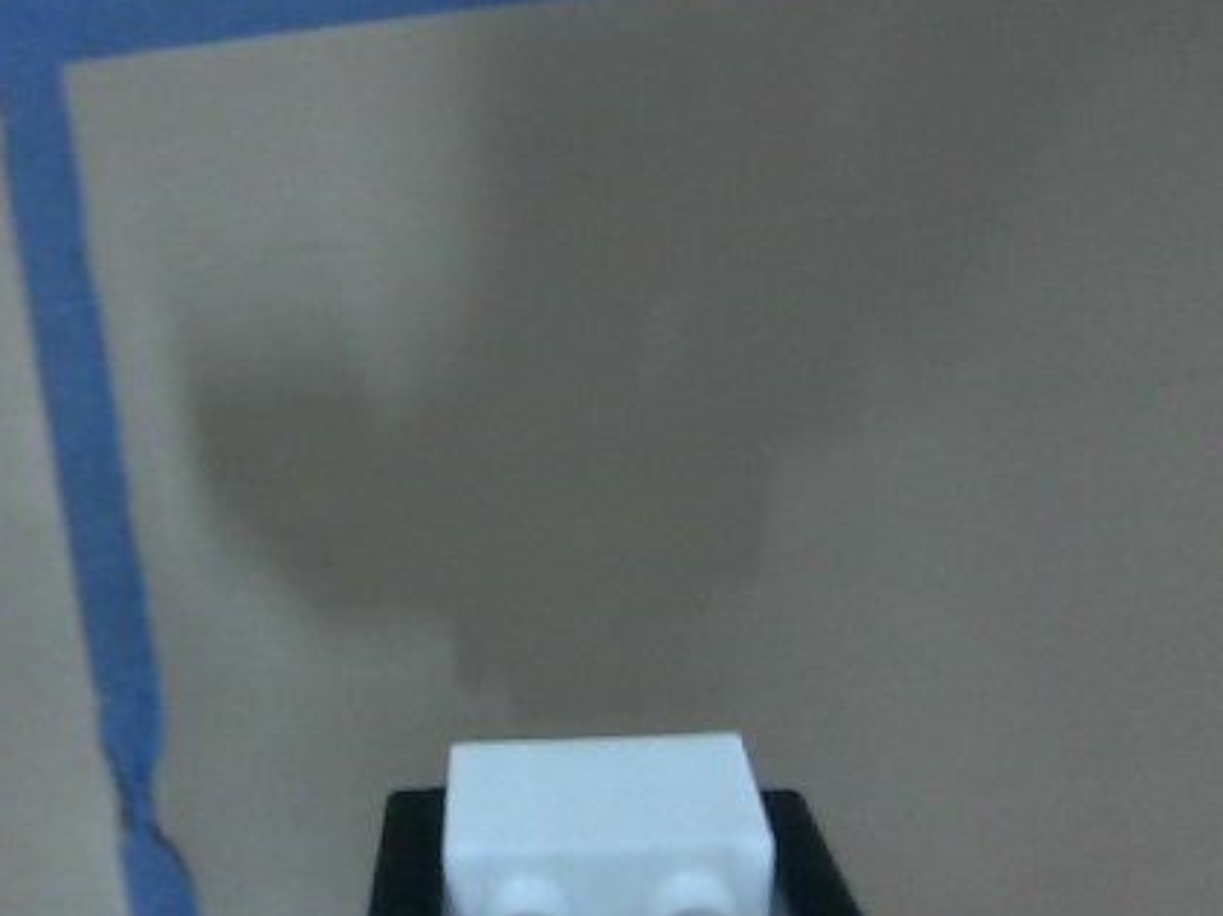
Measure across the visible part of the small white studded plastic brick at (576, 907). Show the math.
Actual size ≈ 3.2 cm
Endpoints: (450, 907), (769, 907)
Size in the image = 769 − 450 = 319 px
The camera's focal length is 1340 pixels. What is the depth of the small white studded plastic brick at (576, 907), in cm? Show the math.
Depth = focal length × actual size / size in the image = 1340 × 3.2 / 319 = 13.4 cm
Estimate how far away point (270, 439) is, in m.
0.19
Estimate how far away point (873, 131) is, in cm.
18.9
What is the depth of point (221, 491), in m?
0.20
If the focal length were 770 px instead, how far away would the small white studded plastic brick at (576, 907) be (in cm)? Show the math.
Depth = focal length × actual size / size in the image = 770 × 3.2 / 319 = 7.7 cm
